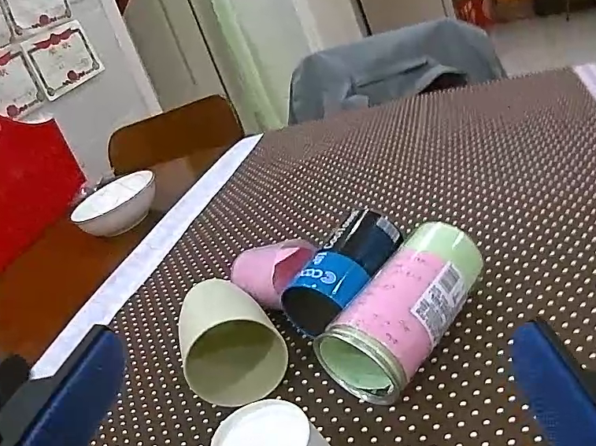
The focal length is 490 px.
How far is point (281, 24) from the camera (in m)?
2.461
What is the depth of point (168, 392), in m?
0.390
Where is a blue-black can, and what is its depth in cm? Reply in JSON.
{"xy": [343, 273], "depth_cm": 36.9}
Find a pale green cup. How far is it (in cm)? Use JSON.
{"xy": [230, 348], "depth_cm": 38.4}
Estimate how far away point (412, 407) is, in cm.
30.0
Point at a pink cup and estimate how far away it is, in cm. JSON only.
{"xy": [264, 270], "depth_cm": 41.5}
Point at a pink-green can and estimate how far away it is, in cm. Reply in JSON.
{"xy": [398, 313], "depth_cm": 30.2}
